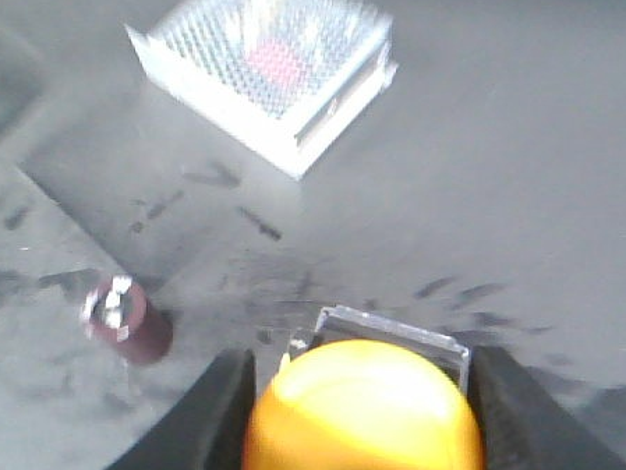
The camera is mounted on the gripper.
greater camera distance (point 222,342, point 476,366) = Point 222,342.
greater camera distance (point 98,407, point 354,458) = Point 98,407.
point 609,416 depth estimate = 0.342m.
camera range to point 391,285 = 0.381m.
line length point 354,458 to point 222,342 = 0.277m.
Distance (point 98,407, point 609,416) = 0.257m.
